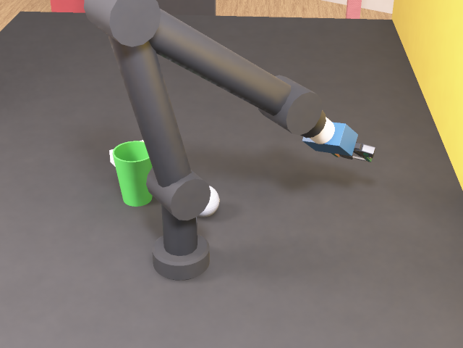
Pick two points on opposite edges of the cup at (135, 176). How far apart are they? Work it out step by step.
Actual span: about 11.3 cm
Opposite edges: (128, 142), (142, 205)
Span in the image = sqrt((142 - 128)^2 + (205 - 142)^2) = 65 px
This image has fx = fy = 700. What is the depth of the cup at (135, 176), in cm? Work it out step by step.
Distance = focal length * actual span / span in the image = 700 * 11.3 / 65 = 121.7 cm
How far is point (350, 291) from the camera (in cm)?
103.1
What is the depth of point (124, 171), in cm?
117.7
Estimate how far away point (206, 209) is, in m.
1.163
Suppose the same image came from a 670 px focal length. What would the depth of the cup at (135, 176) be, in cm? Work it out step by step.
Distance = focal length * actual span / span in the image = 670 * 11.3 / 65 = 116.5 cm
